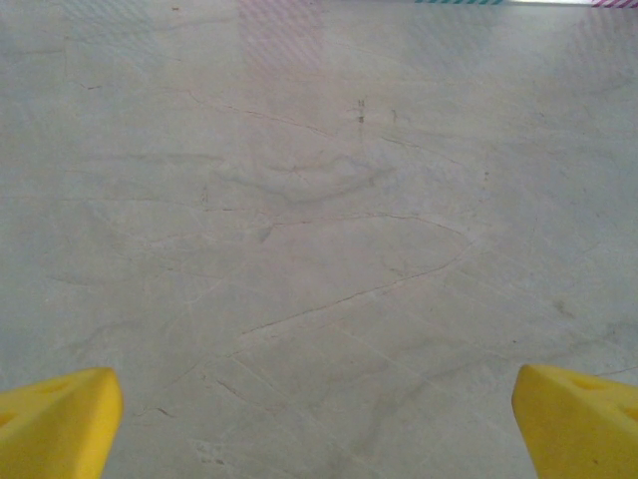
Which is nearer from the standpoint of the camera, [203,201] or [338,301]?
[338,301]

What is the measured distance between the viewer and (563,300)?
0.578ft

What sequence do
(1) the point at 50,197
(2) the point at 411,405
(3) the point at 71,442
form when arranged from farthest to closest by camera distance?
(1) the point at 50,197 > (2) the point at 411,405 > (3) the point at 71,442

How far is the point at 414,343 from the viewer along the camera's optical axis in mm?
161

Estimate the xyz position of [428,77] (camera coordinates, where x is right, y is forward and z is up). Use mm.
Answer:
(86, 291, 122)

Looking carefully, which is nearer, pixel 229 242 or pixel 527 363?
pixel 527 363

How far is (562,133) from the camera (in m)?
0.254

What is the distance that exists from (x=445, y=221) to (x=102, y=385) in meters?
0.169

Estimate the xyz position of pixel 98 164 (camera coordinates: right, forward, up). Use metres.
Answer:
(-0.122, 0.221, 0.044)

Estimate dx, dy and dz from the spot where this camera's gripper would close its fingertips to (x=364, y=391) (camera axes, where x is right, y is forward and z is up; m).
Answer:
(0.019, 0.056, -0.022)

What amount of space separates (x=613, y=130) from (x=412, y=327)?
0.214 metres

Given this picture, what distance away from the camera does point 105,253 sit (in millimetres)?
183

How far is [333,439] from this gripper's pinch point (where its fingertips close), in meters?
0.058

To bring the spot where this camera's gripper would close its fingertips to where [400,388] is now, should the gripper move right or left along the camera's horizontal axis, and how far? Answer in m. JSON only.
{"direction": "right", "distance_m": 0.033}

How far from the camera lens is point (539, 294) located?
17.8cm

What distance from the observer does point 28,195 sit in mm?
205

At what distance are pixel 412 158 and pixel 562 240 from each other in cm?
9.1

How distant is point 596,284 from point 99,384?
20.5cm

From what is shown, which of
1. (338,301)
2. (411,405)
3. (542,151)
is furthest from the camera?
(542,151)

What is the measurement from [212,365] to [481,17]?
0.381 meters

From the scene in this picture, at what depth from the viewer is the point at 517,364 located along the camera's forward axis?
0.515 feet

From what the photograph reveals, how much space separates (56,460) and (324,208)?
15.5 centimetres

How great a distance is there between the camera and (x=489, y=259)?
18.9cm

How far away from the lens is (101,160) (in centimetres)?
22.3

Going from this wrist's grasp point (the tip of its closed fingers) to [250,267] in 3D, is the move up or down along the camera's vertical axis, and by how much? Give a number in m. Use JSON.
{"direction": "up", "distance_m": 0.023}

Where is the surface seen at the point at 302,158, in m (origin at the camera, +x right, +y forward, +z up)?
(-0.006, 0.230, 0.048)

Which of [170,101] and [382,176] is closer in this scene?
[382,176]
